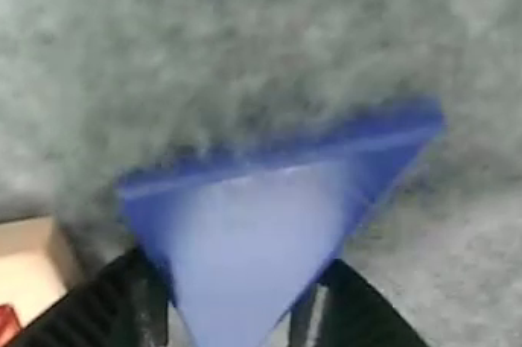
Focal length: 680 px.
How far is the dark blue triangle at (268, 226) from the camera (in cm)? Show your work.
Physical span ≈ 4.8 cm
Edges: (169, 282), (439, 131)
Span in pixels = sqrt((439 - 169)^2 + (282 - 131)^2) = 309 px
Distance = focal length * physical span / span in pixels = 680 * 4.8 / 309 = 10.6 cm
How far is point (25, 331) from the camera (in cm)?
9.9
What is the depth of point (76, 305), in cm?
10.4
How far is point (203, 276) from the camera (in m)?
0.110
